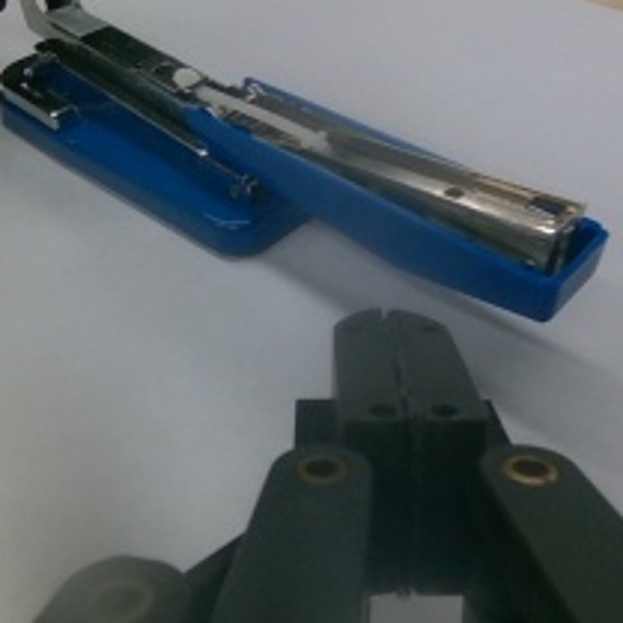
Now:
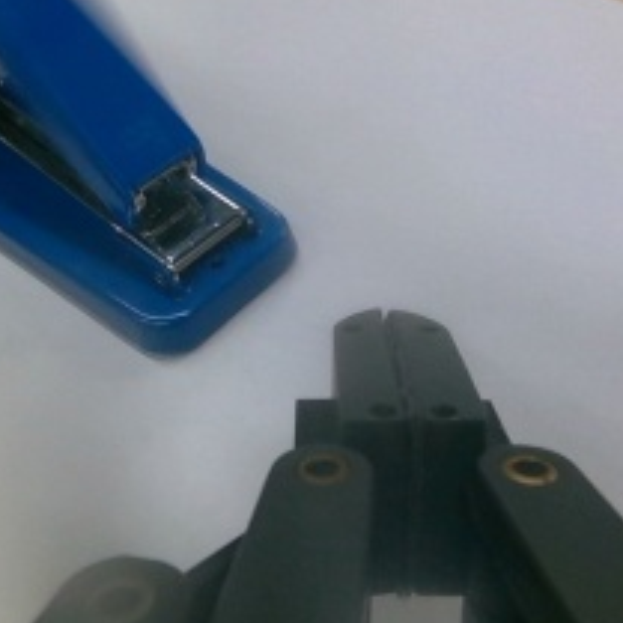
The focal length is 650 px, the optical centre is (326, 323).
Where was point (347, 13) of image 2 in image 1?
[389, 23]
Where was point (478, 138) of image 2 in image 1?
[501, 112]
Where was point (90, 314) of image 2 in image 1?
[172, 229]
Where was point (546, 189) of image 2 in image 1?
[561, 149]
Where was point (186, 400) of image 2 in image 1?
[251, 289]
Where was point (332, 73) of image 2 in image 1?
[375, 65]
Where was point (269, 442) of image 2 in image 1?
[321, 319]
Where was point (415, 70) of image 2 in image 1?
[448, 63]
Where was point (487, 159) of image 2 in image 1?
[509, 127]
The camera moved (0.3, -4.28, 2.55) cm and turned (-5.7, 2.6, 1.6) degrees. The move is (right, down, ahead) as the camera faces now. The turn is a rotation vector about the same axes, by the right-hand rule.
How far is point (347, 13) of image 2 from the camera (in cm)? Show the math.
Match in image 1: (389, 23)
Lens distortion: small
Corrected for the turn = (389, 23) rotated by (5.7, -2.6, -1.6) degrees = (352, -60)
Parallax in y = -60 − 13 = -73 px
Pixels from centre = -60 − 323 = -383 px
Depth = (focal length × move down − pixels from centre × move ahead) / parallax = (650 × (-4.28) − (-383) × 2.55) / (-73) = (-2782 − (-976.65)) / (-73) = -1805.35 / (-73) = 24.7 cm
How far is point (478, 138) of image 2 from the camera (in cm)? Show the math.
Match in image 1: (501, 112)
Lens distortion: small
Corrected for the turn = (501, 112) rotated by (5.7, -2.6, -1.6) degrees = (469, 36)
Parallax in y = 36 − 138 = -102 px
Pixels from centre = 36 − 323 = -287 px
Depth = (focal length × move down − pixels from centre × move ahead) / parallax = (650 × (-4.28) − (-287) × 2.55) / (-102) = (-2782 − (-731.85)) / (-102) = -2050.15 / (-102) = 20.1 cm
